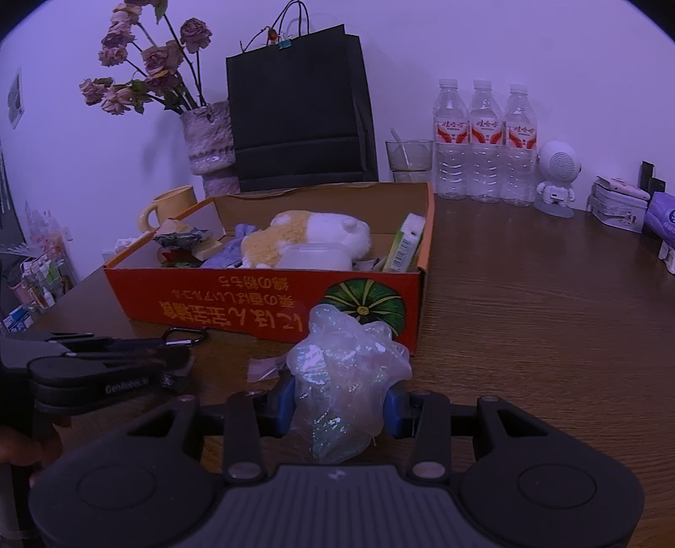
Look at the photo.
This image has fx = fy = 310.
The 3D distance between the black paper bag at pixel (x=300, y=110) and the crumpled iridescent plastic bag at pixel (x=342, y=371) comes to 497 millimeters.
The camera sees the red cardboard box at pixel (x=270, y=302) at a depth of 225 millimeters.
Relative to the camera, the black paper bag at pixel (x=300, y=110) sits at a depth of 461 millimeters.
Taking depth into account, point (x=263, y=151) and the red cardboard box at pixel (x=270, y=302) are 422 millimeters apart.
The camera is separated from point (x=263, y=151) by 526 millimeters.
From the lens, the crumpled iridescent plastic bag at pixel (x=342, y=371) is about 122 millimeters away.
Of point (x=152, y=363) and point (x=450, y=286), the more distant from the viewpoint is point (x=450, y=286).
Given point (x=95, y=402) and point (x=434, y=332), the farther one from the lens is point (x=434, y=332).
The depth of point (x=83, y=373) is 113 millimeters.
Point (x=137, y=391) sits 145 millimeters from the camera.
